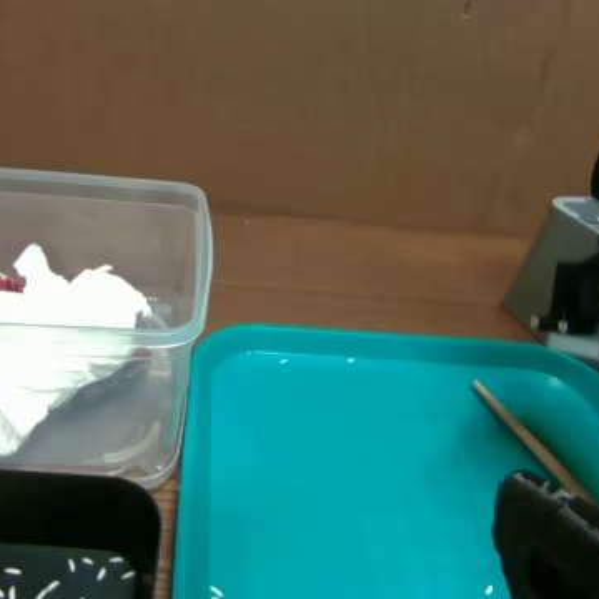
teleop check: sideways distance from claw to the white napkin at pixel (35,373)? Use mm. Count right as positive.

-110

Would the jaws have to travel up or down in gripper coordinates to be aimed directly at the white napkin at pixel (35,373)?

down

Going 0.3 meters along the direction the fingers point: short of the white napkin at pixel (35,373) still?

no

